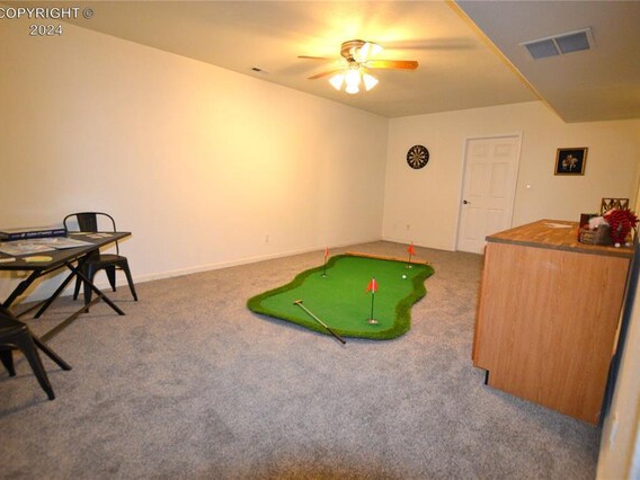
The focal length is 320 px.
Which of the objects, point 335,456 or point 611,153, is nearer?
point 335,456

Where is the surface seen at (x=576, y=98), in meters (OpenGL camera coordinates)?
(2.94, 1.62, -3.71)

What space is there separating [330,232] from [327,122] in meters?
2.01

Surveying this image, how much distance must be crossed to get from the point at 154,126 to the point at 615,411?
173 inches

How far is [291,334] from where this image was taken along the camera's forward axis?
8.69ft

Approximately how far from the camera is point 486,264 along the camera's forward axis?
2032mm

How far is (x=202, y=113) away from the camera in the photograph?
4.03 meters

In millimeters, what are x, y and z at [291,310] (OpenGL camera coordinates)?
(-280, -680, -3049)

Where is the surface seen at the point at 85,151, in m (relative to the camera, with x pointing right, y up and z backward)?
(-2.45, 0.92, -3.25)

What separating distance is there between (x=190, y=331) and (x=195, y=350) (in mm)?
331

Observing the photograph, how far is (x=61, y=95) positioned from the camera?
3052 millimetres

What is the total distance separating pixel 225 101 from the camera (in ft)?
13.9

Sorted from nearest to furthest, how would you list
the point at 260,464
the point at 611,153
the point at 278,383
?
1. the point at 260,464
2. the point at 278,383
3. the point at 611,153

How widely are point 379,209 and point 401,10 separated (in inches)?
186

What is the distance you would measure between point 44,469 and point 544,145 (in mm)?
6718

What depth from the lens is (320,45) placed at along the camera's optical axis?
331cm

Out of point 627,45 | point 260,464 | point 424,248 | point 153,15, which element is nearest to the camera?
point 260,464

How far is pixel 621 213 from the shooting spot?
5.97 feet

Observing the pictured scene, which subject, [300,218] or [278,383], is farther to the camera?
[300,218]

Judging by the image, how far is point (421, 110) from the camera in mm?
6132

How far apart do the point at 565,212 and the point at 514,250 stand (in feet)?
14.0

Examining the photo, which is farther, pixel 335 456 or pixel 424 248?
pixel 424 248

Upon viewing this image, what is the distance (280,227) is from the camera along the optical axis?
5.22 m
